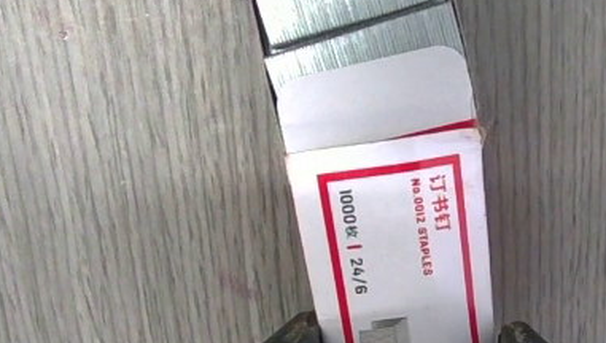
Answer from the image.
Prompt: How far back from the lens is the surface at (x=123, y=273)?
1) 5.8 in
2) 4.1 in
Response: 1

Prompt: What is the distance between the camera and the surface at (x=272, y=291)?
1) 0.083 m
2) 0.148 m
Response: 2

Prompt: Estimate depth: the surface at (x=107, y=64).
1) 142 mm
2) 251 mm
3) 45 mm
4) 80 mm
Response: 1

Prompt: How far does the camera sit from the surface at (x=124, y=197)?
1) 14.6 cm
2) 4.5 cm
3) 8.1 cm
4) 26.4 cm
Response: 1

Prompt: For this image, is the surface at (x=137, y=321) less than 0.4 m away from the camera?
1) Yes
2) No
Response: 1

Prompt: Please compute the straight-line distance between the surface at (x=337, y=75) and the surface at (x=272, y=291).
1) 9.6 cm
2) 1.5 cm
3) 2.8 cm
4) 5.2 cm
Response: 4

